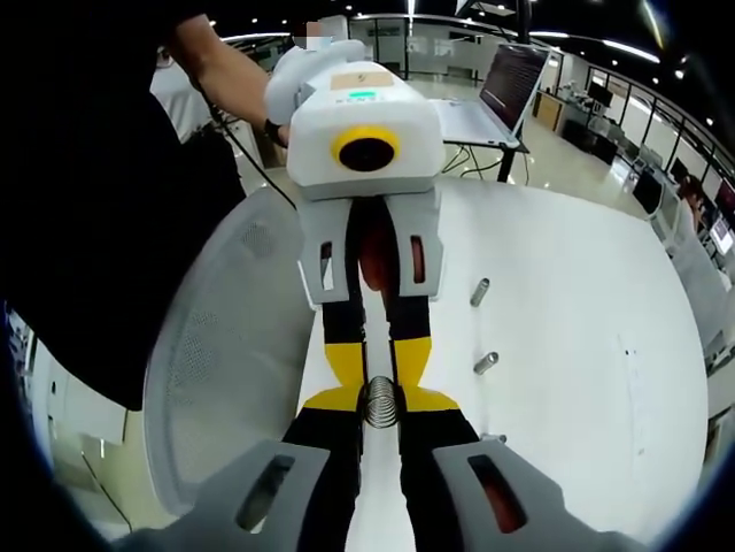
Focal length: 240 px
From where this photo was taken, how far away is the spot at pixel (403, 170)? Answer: 4.2 inches.
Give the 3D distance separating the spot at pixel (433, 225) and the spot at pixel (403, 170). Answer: 1.5 inches.
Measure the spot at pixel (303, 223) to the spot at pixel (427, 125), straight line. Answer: 3.4 inches.
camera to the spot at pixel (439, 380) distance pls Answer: 11.6 inches.
